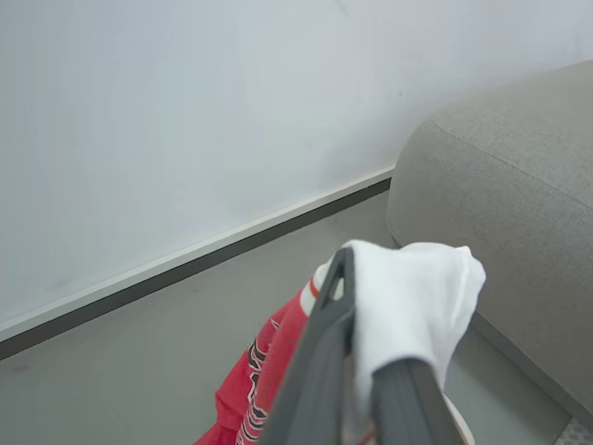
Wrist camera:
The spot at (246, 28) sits 50.0 cm from the camera.
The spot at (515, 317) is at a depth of 39.7 cm.
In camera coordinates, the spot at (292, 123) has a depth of 62.8 cm.
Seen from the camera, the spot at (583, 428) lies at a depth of 41.1 cm.
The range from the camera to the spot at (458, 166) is 42.2 cm.
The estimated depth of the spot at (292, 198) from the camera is 73.6 cm.
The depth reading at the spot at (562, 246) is 31.8 cm.
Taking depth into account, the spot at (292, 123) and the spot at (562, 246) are 48.3 cm apart.
